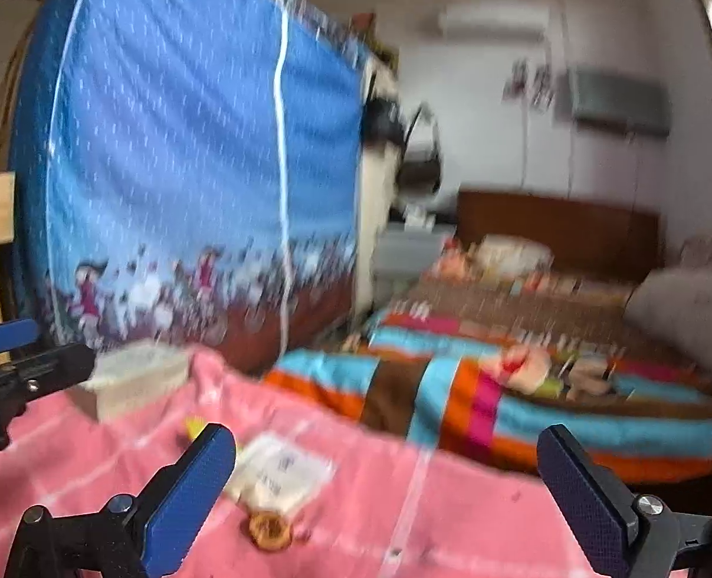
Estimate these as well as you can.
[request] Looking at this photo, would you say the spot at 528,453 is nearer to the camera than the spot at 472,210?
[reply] Yes.
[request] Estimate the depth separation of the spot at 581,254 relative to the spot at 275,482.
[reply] Looks like 179.0 cm.
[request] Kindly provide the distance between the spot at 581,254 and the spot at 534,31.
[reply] Straight line: 161.0 cm.
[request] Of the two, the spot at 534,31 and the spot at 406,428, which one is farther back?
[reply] the spot at 534,31
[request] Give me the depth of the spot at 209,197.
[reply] The depth is 89.4 cm.
